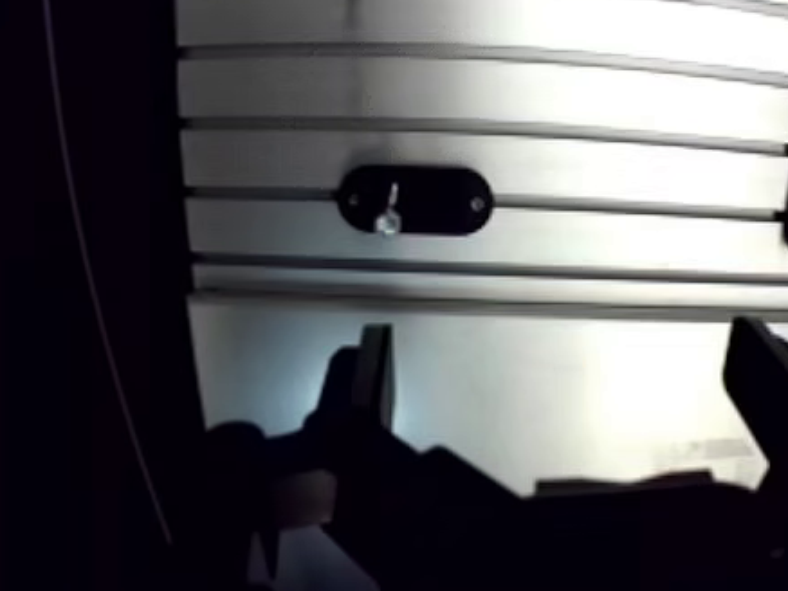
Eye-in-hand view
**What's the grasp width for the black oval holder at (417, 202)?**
approximately 4.4 cm

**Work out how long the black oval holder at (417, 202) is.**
approximately 10.6 cm

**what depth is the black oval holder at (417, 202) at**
approximately 45.3 cm

